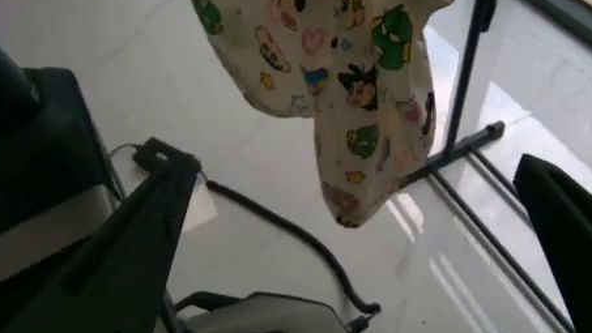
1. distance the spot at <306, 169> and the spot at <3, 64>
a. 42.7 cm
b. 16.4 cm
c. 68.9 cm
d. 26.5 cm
c.
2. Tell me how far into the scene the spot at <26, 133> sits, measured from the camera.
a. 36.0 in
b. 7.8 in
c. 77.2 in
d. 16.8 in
d.
